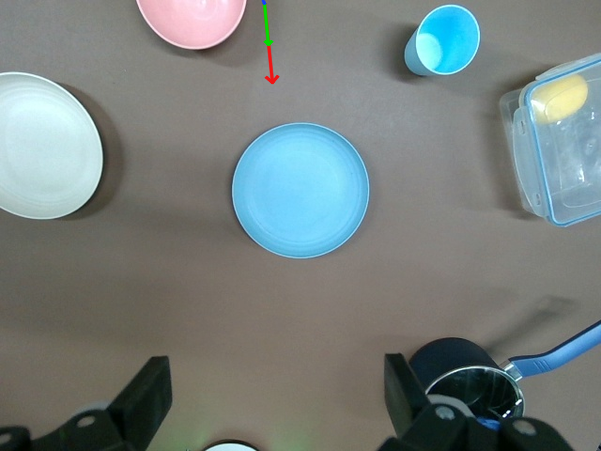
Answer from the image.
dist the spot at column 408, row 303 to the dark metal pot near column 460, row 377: 0.144 m
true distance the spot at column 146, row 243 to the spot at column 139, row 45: 0.285 m
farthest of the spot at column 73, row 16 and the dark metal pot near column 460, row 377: the dark metal pot near column 460, row 377
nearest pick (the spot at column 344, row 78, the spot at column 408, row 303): the spot at column 344, row 78
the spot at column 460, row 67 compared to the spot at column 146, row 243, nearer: the spot at column 460, row 67
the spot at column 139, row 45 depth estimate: 0.496 m
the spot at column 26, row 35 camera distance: 0.489 m
